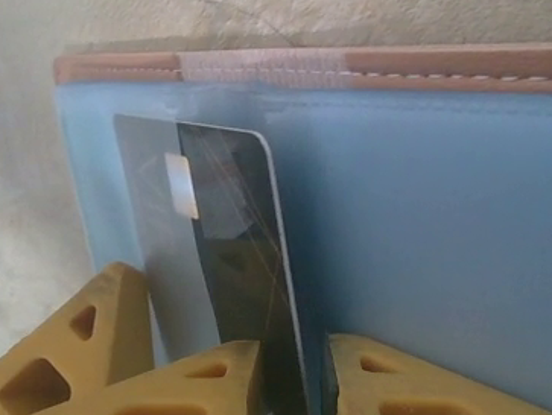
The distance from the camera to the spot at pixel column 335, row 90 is 8.4 cm.
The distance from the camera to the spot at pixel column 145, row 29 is 12.1 cm.
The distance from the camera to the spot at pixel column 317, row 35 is 8.7 cm.
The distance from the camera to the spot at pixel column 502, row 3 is 6.4 cm.
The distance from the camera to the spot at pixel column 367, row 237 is 8.4 cm.
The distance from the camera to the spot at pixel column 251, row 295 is 9.8 cm.
